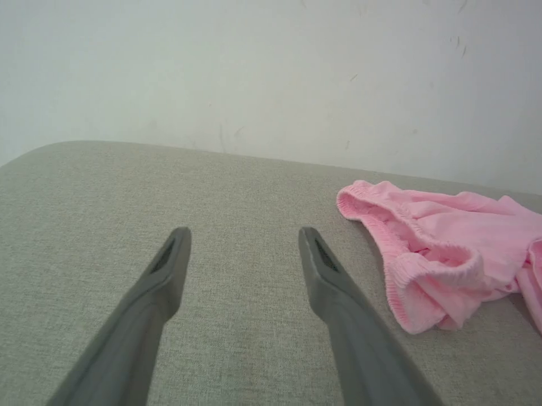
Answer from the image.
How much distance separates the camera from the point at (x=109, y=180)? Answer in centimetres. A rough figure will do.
32 centimetres
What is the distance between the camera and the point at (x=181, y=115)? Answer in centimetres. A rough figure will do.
56 centimetres
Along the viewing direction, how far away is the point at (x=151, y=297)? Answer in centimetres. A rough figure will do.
7 centimetres
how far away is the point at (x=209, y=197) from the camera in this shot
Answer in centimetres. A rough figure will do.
31 centimetres
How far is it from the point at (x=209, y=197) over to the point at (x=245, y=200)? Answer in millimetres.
41 millimetres
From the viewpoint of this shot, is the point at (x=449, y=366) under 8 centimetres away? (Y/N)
N
